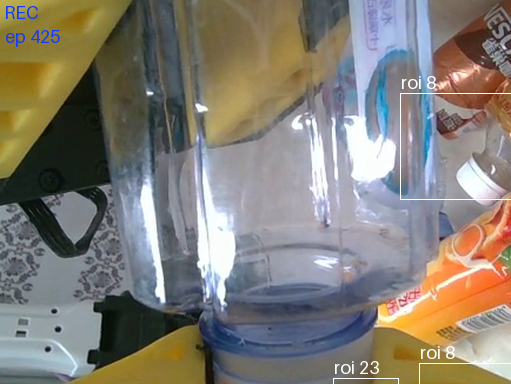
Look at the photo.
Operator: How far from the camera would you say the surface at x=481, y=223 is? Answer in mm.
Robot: Along the camera's viewing axis, the surface at x=481, y=223 is 243 millimeters out.
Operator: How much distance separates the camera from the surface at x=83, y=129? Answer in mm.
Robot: The distance between the lens and the surface at x=83, y=129 is 133 millimeters.
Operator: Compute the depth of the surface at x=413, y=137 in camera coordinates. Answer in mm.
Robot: The surface at x=413, y=137 has a depth from the camera of 69 millimeters.
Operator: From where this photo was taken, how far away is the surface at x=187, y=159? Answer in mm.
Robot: From where the picture was taken, the surface at x=187, y=159 is about 66 millimeters away.
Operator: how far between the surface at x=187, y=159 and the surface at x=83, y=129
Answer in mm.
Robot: From the surface at x=187, y=159 to the surface at x=83, y=129 it is 79 millimeters.
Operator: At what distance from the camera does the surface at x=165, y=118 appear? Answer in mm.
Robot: The range from the camera to the surface at x=165, y=118 is 66 millimeters.
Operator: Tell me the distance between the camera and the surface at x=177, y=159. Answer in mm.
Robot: In this image, the depth of the surface at x=177, y=159 is roughly 66 millimeters.
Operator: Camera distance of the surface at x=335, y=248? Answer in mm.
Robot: The distance between the camera and the surface at x=335, y=248 comes out to 68 millimeters.
